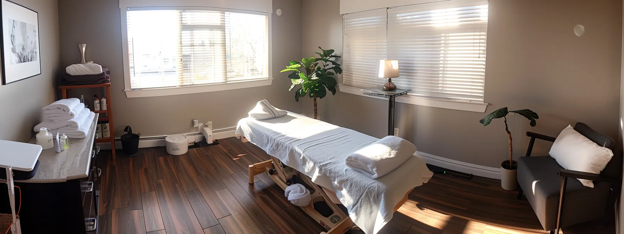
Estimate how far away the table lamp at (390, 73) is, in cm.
387.1
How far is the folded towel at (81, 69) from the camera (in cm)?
375.6
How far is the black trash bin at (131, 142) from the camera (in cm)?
422.3
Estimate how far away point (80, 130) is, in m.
2.631
